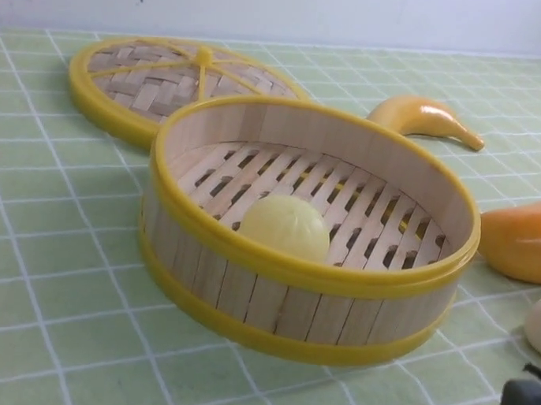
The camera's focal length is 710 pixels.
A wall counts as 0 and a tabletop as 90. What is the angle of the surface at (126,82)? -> 76 degrees
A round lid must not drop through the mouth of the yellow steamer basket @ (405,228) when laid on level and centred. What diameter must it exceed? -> 0.21m
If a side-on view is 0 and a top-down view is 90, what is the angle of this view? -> 30 degrees
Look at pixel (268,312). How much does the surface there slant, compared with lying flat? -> 88 degrees
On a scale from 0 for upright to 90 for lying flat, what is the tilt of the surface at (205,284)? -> 2 degrees
